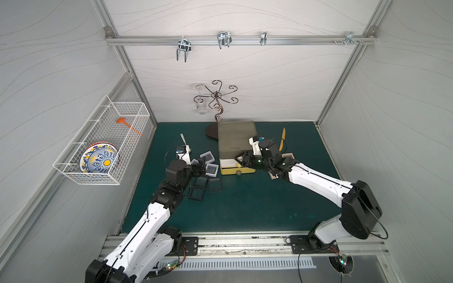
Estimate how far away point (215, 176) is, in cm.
96.5
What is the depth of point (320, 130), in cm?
125.4
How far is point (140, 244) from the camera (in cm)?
44.7
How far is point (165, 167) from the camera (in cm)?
57.5
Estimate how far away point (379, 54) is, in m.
0.789
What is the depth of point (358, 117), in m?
0.894
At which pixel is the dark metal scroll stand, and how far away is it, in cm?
(215, 104), 86.0 cm
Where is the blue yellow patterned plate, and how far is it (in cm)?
(102, 157), 63.9 cm
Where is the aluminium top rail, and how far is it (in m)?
(111, 40), 0.787 m
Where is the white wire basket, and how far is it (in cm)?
(103, 151), 63.6 cm
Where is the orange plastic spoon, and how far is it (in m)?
(121, 120), 0.798 m
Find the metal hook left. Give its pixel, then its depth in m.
(185, 45), 0.801 m
